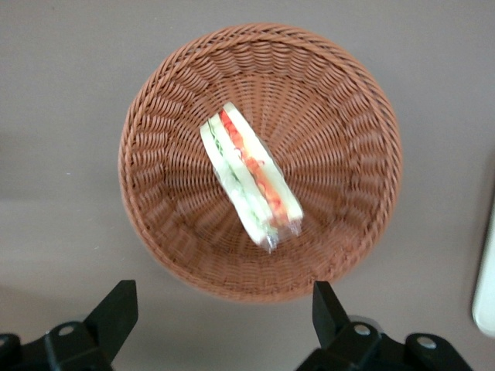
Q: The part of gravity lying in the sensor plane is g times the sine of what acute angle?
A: About 12°.
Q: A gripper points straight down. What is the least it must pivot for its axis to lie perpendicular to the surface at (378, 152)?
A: About 62°.
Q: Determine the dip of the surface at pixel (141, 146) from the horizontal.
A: About 61°.
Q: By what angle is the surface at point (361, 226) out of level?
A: About 59°.
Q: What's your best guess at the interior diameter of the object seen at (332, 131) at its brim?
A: About 27.2cm.
